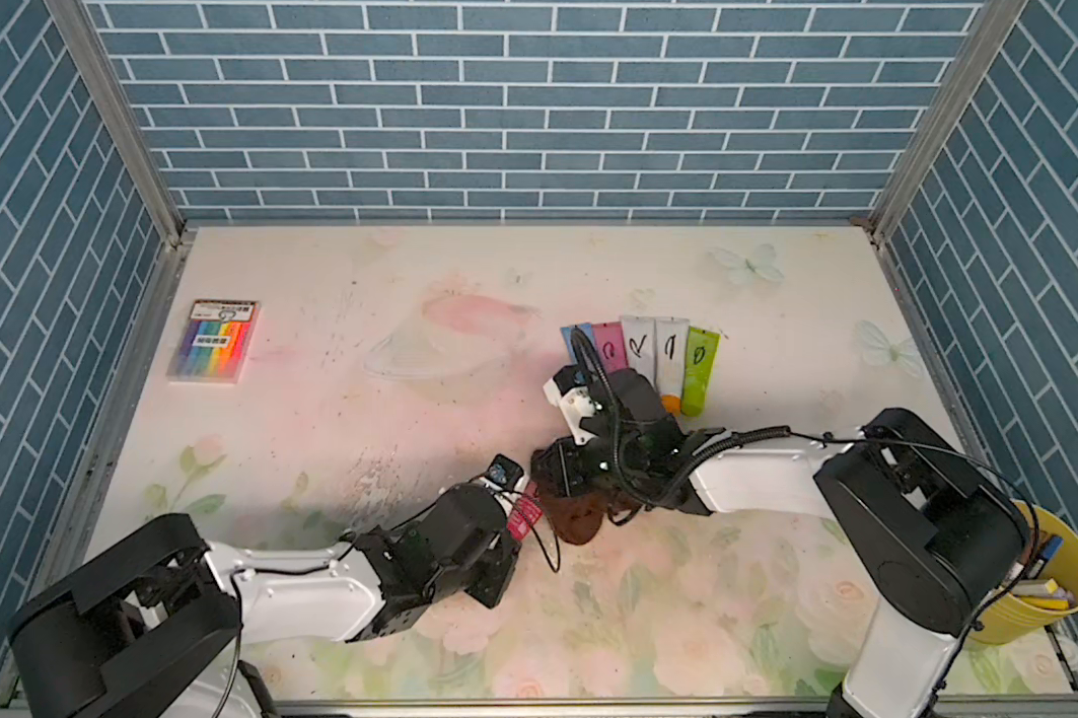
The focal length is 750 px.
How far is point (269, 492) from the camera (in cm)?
93.8
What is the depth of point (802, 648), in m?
0.826
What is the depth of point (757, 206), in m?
1.256
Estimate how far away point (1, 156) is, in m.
0.847
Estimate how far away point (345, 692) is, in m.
0.792
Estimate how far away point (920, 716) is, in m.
0.648
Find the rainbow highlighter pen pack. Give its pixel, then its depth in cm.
(215, 338), 106.9 cm
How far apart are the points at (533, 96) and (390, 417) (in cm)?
49.6
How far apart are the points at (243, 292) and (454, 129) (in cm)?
40.4
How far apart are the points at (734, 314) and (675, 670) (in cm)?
51.7
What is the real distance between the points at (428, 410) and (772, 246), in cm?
62.2
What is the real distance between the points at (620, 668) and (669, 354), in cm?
41.6
